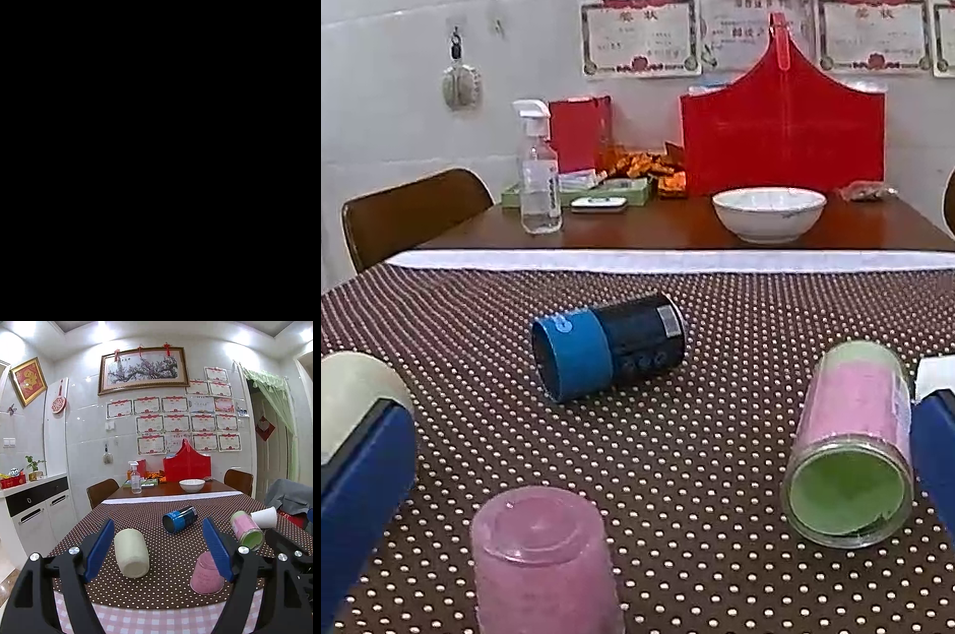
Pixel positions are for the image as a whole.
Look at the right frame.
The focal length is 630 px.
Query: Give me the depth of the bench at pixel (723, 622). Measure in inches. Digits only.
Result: 10.7
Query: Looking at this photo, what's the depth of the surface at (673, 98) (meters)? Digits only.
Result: 1.387
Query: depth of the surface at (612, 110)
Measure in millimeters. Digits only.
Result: 1419
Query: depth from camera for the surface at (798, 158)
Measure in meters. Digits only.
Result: 1.201
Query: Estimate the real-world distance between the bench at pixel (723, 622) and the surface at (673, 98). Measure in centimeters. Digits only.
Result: 129.1
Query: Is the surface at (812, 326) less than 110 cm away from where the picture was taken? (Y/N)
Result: Y.
